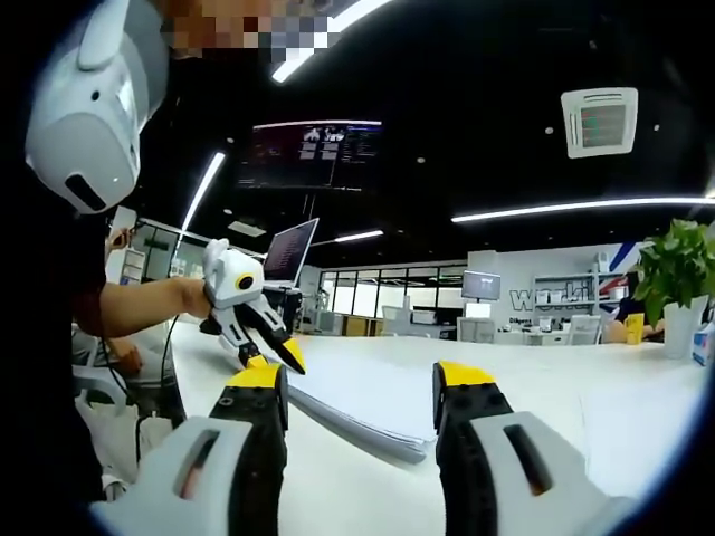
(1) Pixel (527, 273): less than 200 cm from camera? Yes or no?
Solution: No.
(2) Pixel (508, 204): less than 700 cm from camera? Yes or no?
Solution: Yes.
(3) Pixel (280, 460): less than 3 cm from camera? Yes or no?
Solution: No.
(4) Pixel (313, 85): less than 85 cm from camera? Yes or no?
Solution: No.
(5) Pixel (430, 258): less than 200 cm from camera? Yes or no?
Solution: No.
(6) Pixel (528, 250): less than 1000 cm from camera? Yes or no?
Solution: Yes.
